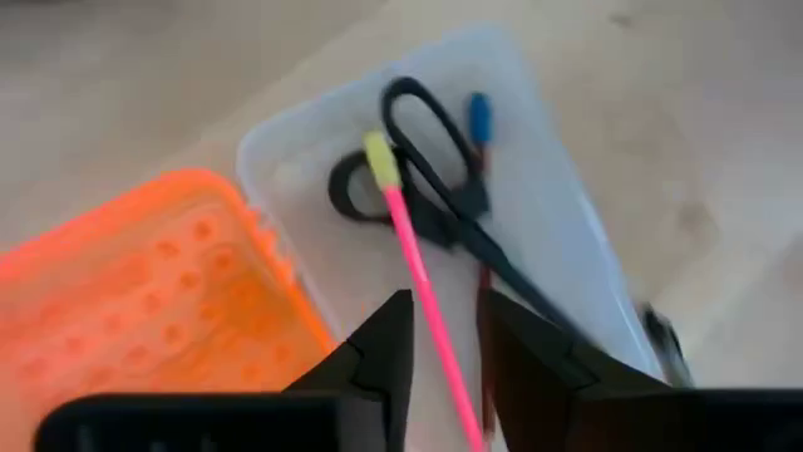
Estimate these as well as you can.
[request] For alignment with the pink highlighter, how should the TCP move sideways and vertically in the tool frame? Answer in a sentence.
[reply] Shift 2.2 centimetres left and 2.7 centimetres up.
[request] Compared with the jaws, is the scissors on the left or the right? Answer in a sentence.
[reply] I'm going with right.
[request] So how far away from us is the scissors in this picture? Tell me briefly.
[reply] 20.1 centimetres from the camera.
[request] Give me the depth of the pink highlighter. Tell me briefly.
[reply] Depth: 18.3 centimetres.
